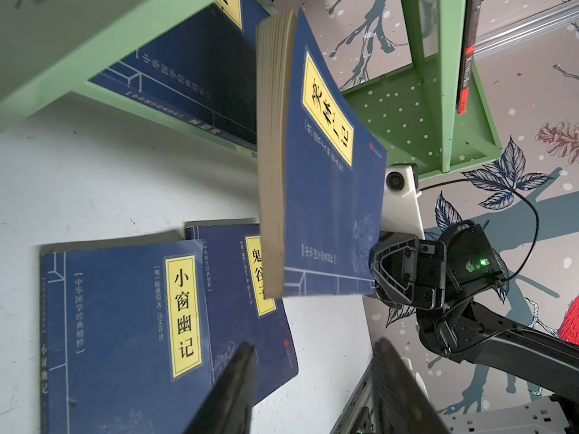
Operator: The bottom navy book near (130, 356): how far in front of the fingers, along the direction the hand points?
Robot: approximately 90 millimetres
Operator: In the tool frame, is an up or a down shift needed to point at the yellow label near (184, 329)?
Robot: down
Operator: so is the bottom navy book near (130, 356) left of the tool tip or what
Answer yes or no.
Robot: yes
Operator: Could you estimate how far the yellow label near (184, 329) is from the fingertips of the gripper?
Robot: approximately 227 millimetres
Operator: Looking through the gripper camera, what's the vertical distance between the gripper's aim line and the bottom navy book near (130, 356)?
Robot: 127 millimetres down
